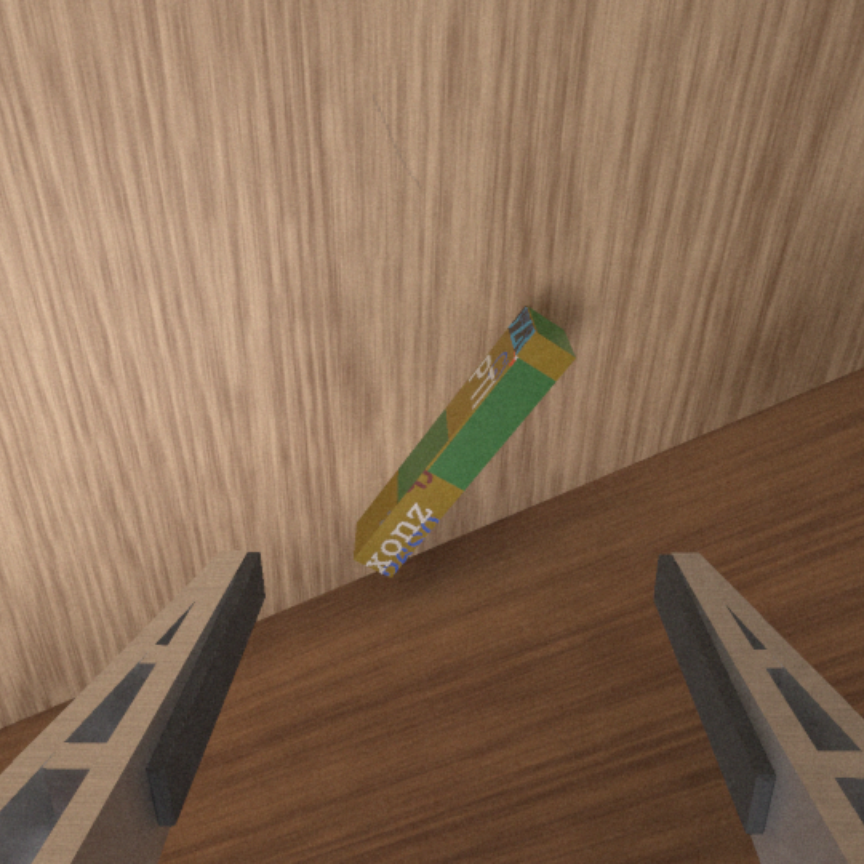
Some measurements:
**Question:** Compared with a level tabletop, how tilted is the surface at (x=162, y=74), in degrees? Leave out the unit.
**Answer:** 0

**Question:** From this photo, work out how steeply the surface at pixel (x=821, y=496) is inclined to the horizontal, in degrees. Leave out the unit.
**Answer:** 90

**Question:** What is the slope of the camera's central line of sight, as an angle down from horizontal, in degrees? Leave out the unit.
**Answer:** 59

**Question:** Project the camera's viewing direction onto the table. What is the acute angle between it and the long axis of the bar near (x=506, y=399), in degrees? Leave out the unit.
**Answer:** 37

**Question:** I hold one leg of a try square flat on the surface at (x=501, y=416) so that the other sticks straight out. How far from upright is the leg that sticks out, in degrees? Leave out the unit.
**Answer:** 0

